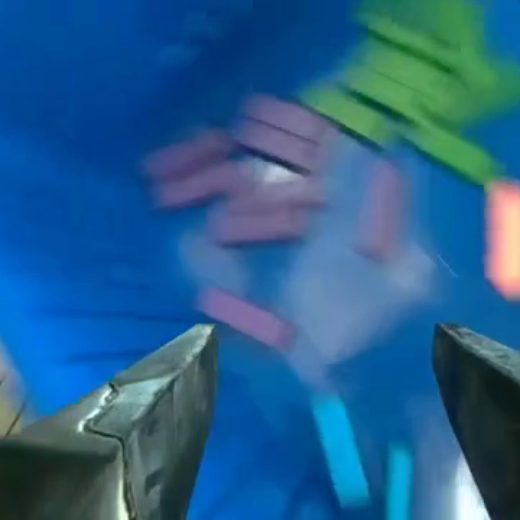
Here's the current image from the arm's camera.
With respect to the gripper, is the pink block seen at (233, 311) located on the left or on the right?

left

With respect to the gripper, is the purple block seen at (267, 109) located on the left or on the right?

left

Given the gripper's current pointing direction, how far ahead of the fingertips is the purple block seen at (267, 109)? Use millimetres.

348

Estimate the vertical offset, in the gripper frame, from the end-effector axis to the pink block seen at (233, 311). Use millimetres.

120 down

